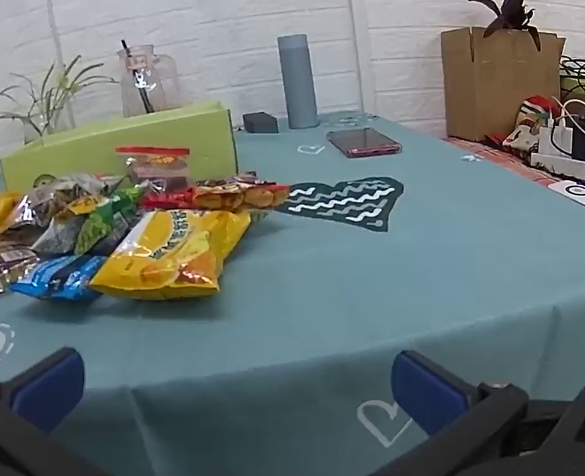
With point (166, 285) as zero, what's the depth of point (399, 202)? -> Depth-wise, point (399, 202) exceeds point (166, 285) by 158 mm.
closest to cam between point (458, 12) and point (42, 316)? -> In the depth comparison of point (458, 12) and point (42, 316), the closer one is point (42, 316).
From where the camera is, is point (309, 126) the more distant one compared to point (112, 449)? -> yes
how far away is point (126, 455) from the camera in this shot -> Point (126, 455) is at a depth of 230 mm.
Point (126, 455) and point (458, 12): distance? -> From point (126, 455) to point (458, 12) it is 1152 mm.
